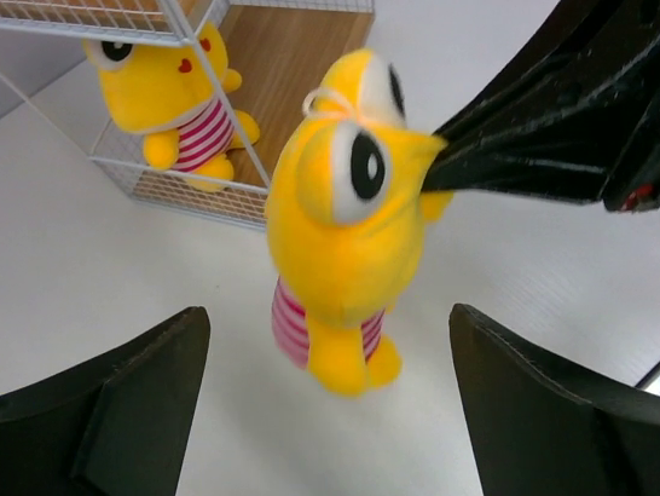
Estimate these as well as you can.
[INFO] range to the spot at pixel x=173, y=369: 11.6 centimeters
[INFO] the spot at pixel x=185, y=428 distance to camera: 12.5 centimeters
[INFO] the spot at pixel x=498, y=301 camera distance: 40.5 centimeters
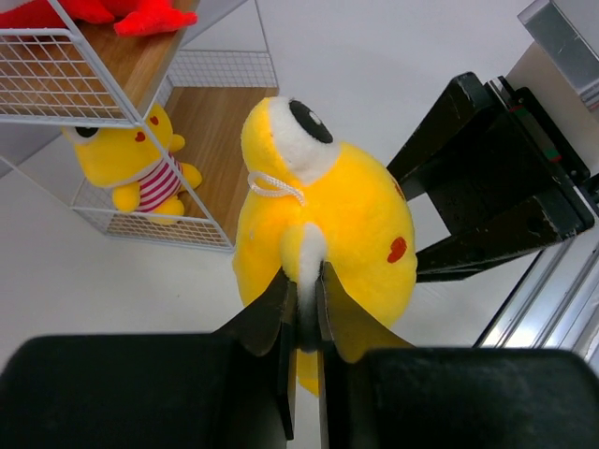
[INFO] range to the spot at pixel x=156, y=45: 30.3 centimeters
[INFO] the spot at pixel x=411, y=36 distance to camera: 64.2 centimeters
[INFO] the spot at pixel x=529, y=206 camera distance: 15.1 centimeters
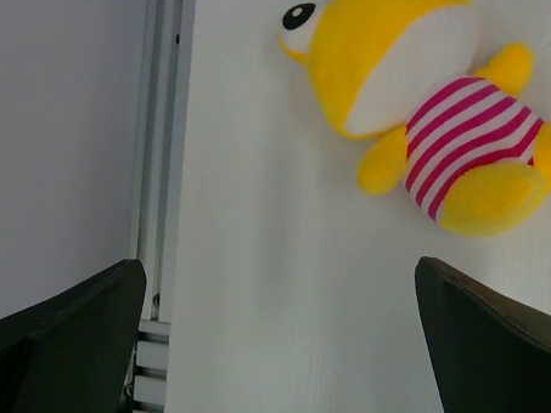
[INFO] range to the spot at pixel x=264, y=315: 35.6 centimeters
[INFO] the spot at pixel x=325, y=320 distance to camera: 34.1 centimeters
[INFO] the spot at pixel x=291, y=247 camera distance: 35.4 centimeters
